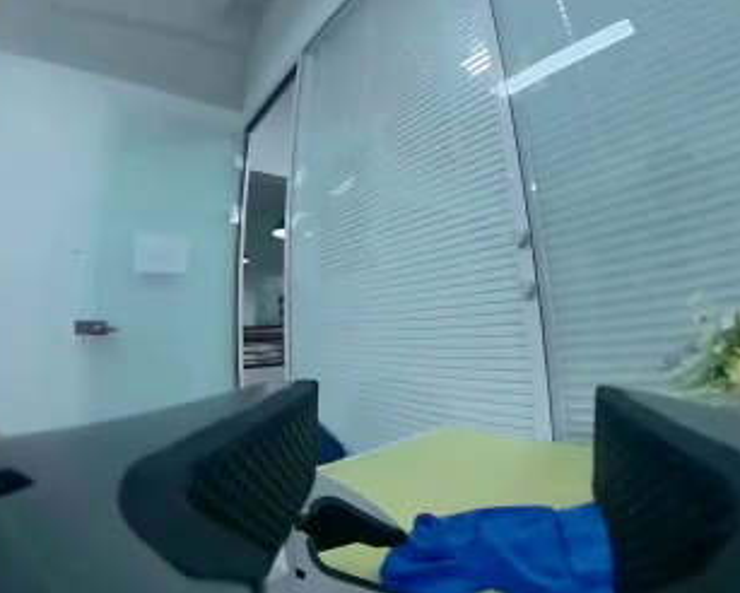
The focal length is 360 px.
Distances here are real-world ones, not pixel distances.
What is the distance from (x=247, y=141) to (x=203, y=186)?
435mm

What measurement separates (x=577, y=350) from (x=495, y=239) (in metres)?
0.261

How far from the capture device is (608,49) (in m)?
0.438

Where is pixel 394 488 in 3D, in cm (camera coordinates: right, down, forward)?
(2.6, 26.9, 50.4)

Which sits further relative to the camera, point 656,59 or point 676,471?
point 656,59

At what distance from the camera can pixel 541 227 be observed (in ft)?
1.933

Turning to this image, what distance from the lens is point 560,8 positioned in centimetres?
50.0

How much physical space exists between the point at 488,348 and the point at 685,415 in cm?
67.1

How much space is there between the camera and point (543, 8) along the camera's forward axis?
529 millimetres

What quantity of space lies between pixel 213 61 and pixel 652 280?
2755 millimetres

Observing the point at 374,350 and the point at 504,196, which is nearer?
the point at 504,196

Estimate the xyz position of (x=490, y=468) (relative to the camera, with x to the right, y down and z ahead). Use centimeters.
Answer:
(16.7, 26.1, 51.5)

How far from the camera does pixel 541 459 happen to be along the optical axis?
0.506 m

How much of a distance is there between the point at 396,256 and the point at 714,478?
0.908 m

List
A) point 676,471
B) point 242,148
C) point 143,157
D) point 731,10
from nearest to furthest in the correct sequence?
point 676,471
point 731,10
point 143,157
point 242,148

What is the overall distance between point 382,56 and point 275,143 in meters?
1.242

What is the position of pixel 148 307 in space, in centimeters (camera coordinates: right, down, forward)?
(-118.8, 9.6, 190.3)

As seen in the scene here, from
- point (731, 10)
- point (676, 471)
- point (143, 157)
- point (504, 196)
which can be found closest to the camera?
point (676, 471)

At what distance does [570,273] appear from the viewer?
0.551m

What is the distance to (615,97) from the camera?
0.445m

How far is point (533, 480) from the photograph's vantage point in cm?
44.9

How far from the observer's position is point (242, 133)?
2226 mm

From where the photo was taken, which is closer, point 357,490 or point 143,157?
point 357,490
